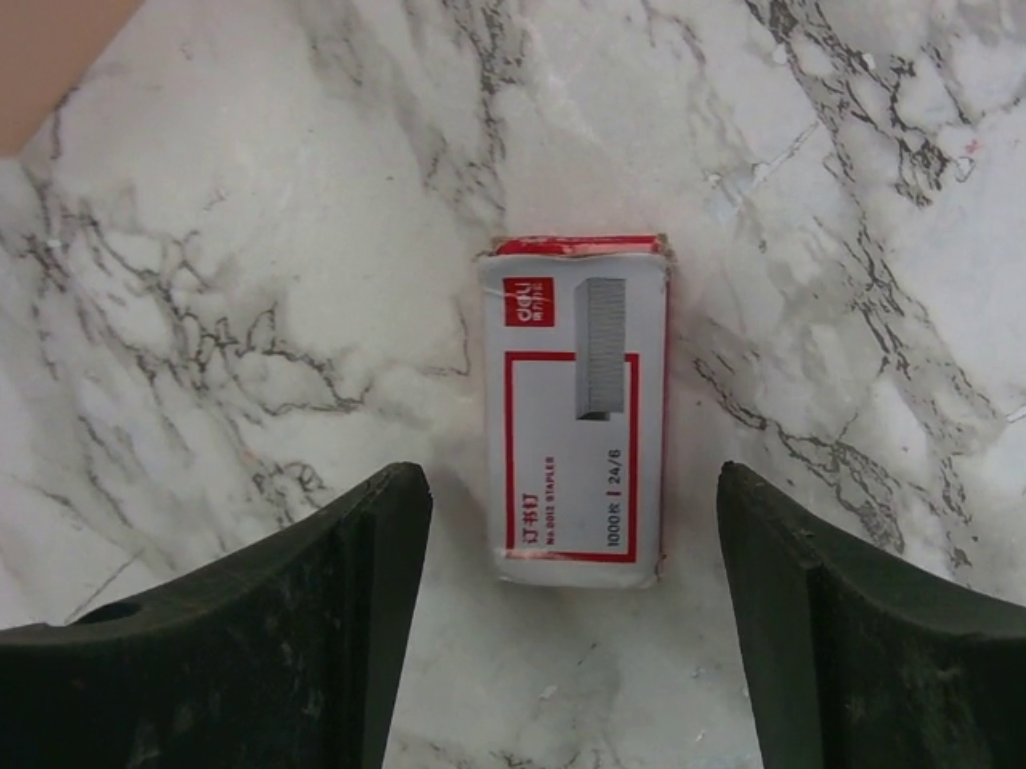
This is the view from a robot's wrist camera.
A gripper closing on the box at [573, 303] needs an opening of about 3.5 centimetres.
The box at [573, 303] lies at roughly 13.6 centimetres from the camera.
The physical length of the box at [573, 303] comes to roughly 7.1 centimetres.
